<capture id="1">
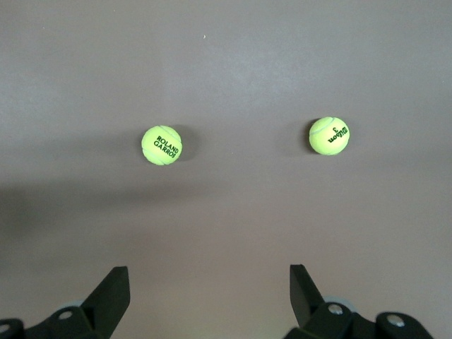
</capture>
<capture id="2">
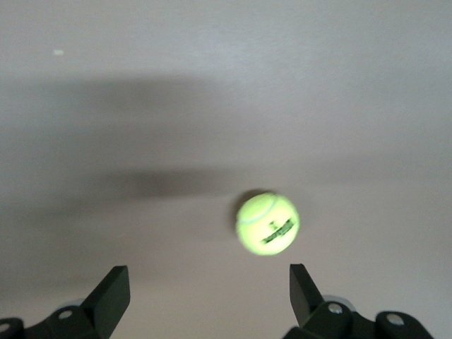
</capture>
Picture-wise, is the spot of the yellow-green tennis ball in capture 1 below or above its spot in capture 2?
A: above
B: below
A: above
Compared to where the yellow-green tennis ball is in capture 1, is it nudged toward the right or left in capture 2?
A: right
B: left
A: right
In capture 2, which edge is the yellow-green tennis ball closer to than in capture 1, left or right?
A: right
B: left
A: right
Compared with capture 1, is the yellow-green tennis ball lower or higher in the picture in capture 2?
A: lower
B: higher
A: lower
